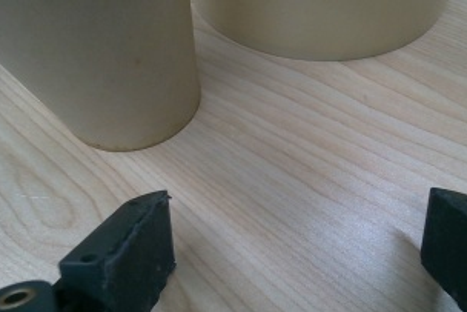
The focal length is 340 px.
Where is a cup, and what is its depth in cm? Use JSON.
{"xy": [312, 29], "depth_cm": 13.4}
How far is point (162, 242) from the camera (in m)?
0.080
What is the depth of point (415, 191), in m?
0.115
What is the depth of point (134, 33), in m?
0.085
